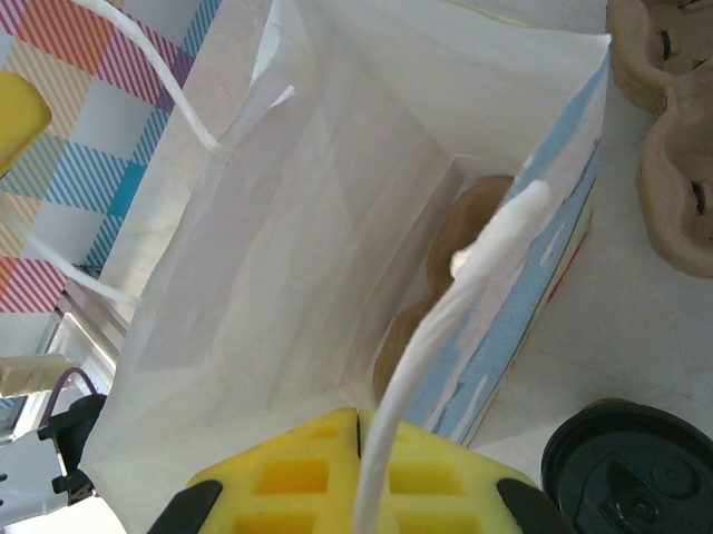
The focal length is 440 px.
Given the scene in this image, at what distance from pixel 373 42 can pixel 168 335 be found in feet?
0.51

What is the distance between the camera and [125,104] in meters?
0.59

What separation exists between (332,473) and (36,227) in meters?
0.67

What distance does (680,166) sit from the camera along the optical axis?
10.97 inches

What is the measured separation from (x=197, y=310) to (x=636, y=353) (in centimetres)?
30.4

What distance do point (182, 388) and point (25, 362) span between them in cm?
50.9

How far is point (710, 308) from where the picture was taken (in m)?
0.30

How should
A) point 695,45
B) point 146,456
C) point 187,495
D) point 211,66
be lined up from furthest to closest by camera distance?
point 211,66
point 695,45
point 146,456
point 187,495

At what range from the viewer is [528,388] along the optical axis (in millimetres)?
347

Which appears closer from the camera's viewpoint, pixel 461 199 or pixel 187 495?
pixel 187 495

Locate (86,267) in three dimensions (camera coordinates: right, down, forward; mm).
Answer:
(-403, -1, 660)

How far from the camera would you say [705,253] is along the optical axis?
0.24m

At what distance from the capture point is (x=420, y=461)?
0.07 metres

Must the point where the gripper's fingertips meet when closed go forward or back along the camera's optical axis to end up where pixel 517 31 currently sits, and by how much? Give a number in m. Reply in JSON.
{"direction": "forward", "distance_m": 0.036}

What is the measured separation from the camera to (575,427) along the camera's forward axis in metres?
0.23

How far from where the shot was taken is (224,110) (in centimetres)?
53.4

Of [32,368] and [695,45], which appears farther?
[32,368]

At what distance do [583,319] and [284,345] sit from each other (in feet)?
0.74

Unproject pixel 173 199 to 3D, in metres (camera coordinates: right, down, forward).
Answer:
(-0.229, -0.089, 0.562)

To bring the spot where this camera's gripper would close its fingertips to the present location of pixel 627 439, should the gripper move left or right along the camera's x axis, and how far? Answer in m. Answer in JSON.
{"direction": "right", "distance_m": 0.134}

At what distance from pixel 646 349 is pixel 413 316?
0.569 ft

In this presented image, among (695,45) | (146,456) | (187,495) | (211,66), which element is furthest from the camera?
(211,66)

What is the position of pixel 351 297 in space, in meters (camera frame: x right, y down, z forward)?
(0.000, 0.022, 0.336)

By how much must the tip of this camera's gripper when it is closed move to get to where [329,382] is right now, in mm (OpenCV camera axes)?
(-20, 58, 266)

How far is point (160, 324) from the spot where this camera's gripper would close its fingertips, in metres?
0.12

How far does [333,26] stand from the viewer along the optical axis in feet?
0.61

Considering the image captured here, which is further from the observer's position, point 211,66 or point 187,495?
point 211,66
